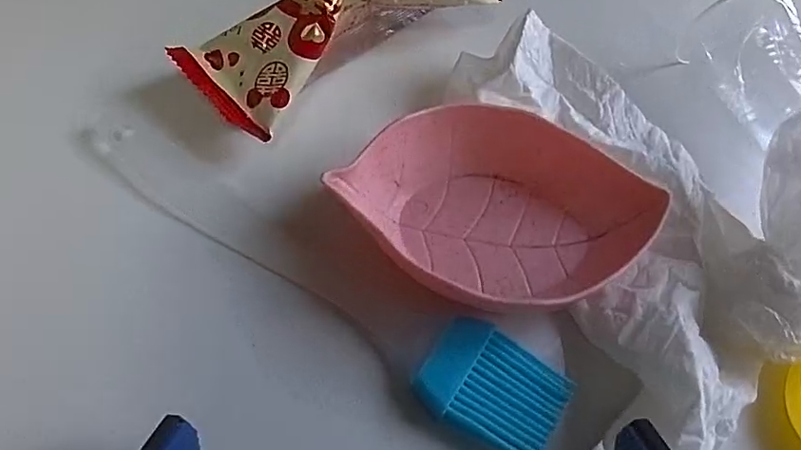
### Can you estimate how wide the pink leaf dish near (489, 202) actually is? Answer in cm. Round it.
About 8 cm

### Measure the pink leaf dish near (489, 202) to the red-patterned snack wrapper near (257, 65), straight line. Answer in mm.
About 83 mm

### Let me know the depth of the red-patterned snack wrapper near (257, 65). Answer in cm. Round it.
About 17 cm

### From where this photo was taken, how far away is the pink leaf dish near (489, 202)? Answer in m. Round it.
About 0.17 m

